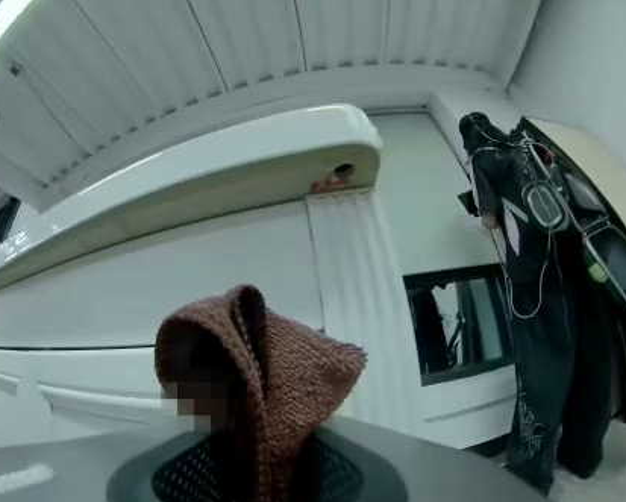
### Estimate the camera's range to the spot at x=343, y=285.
13.8 centimeters

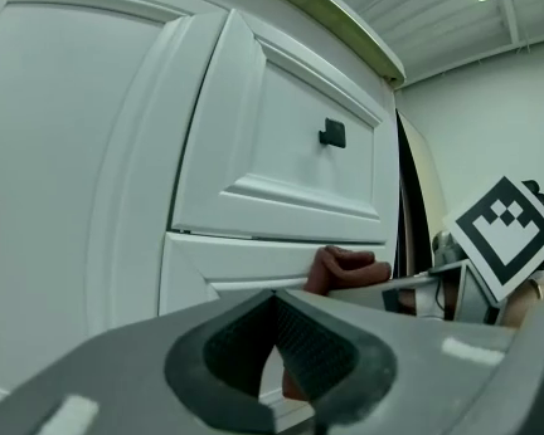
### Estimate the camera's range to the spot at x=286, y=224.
17.0 centimeters

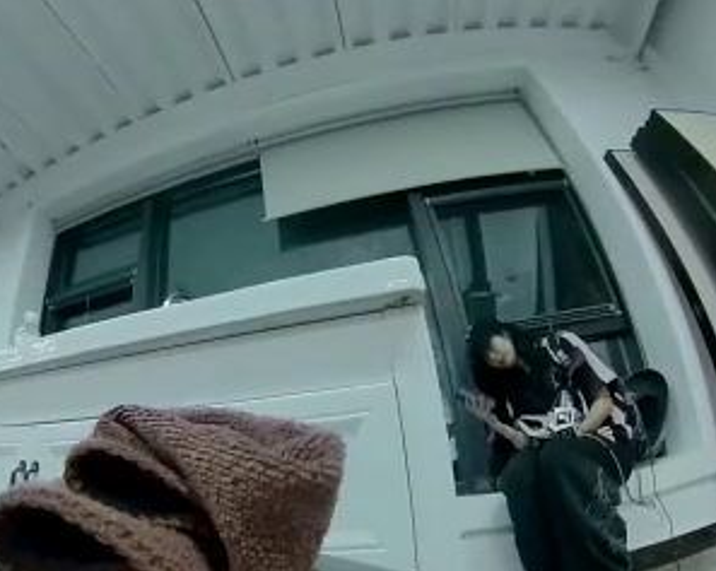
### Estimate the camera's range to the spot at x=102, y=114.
211.9 centimeters

